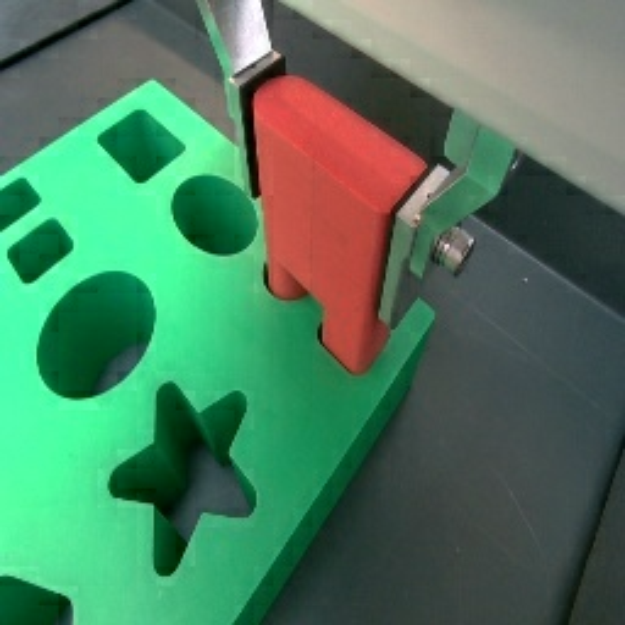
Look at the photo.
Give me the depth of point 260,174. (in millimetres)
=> 142 mm
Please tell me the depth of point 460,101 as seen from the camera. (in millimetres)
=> 73 mm
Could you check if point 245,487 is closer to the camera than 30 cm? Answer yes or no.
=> yes
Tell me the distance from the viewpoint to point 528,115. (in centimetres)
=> 6.6 cm
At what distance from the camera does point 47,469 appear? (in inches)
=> 5.7 in
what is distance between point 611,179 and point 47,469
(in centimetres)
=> 18.0 cm
